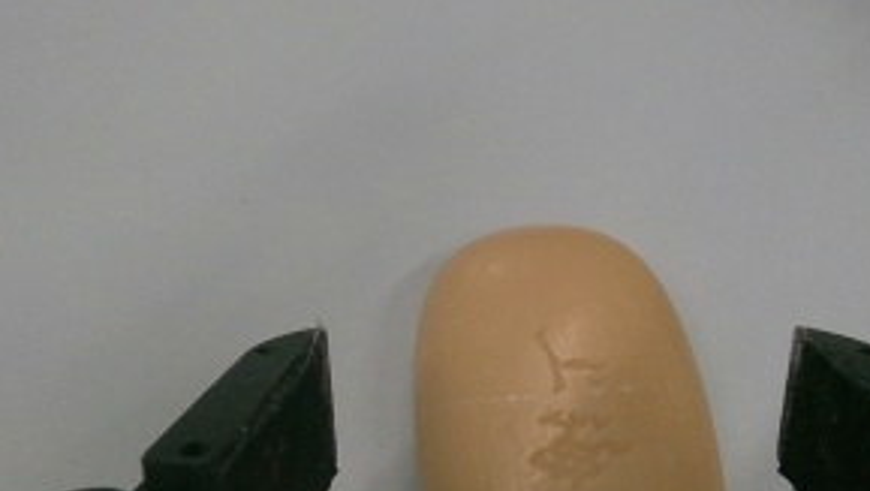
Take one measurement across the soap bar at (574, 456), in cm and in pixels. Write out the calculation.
Actual span ≈ 5.7 cm
Endpoints: (419, 479), (714, 437)
Span in pixels = √((714 − 419)² + (479 − 437)²) = 298 px
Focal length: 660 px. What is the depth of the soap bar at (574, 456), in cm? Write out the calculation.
Depth = focal length × actual span ÷ span in pixels = 660 × 5.7 ÷ 298 = 12.6 cm
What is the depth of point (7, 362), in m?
0.148
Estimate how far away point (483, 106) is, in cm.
18.6
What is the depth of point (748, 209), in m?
0.174
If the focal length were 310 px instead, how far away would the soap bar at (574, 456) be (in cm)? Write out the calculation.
Depth = focal length × actual span ÷ span in pixels = 310 × 5.7 ÷ 298 = 5.9 cm
